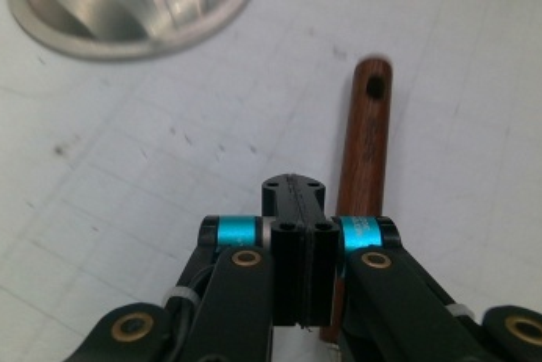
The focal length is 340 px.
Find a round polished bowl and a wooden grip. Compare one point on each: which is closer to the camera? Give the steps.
Round polished bowl: pixel (94, 28), depth ≈ 17.7 cm
Wooden grip: pixel (365, 138), depth ≈ 14.4 cm
Depths: 14.4 < 17.7
Closer to the camera: wooden grip
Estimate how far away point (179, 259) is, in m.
0.135
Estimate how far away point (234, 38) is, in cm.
18.3
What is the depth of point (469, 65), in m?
0.176
